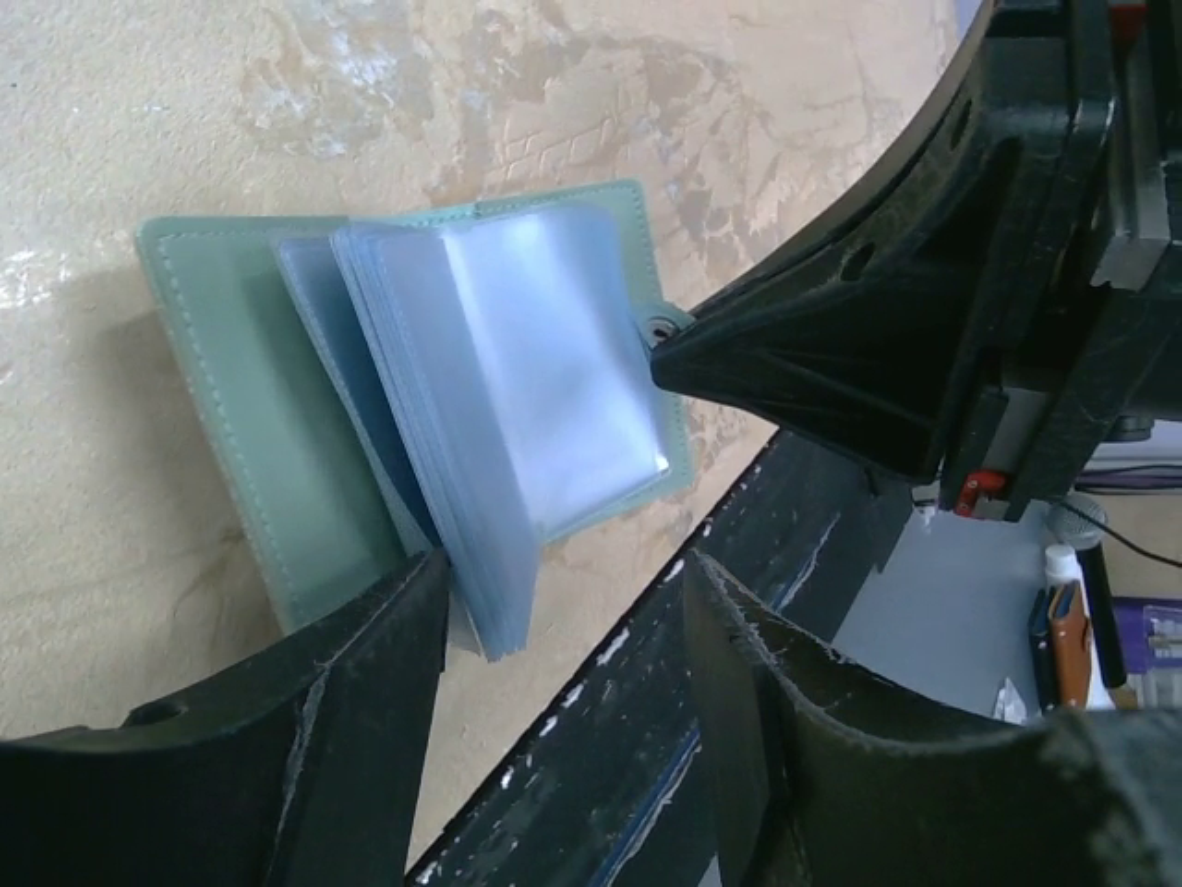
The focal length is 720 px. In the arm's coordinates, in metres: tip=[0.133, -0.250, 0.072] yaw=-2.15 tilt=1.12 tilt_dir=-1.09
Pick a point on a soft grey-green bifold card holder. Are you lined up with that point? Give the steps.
Soft grey-green bifold card holder: pixel (420, 379)
Going straight down, the gripper lands at: (506, 562)
Error right in the image ≈ -0.026 m
Error up in the image ≈ 0.038 m
Image right, in the arm's axes = (cos(yaw), sin(yaw)) = (cos(-2.15), sin(-2.15)) = (-0.547, -0.837)
Image up, in the arm's axes = (-sin(yaw), cos(yaw)) = (0.837, -0.547)
Move = error right × image right + error up × image up = -0.026 × (-0.547, -0.837) + 0.038 × (0.837, -0.547) = (0.046, 0.001) m
Target = tip + move = (0.133, -0.250) + (0.046, 0.001) = (0.179, -0.249) m
Length of the move = √(0.046² + 0.001²) = 0.046 m
Lined up (within 0.02 m)? 0.046 ≥ 0.02, so no
